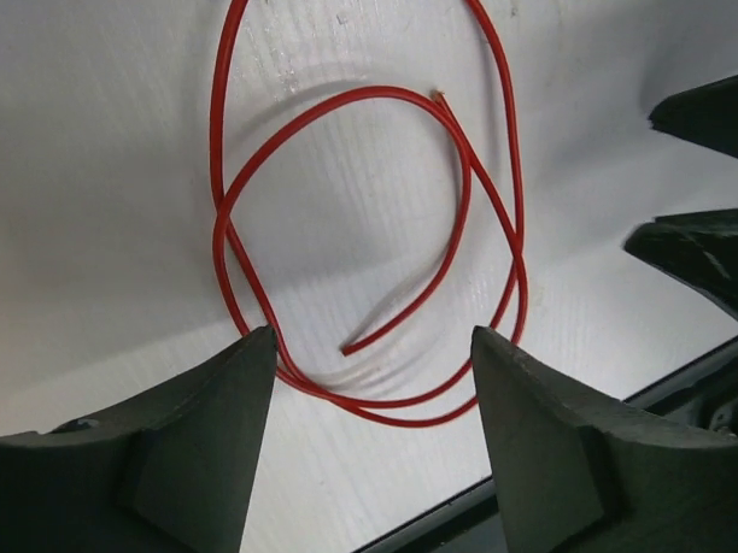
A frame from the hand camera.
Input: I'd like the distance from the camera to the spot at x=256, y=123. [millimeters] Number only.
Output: 135
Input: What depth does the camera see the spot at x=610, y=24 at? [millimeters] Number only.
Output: 164
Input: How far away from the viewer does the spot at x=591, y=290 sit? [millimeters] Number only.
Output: 226
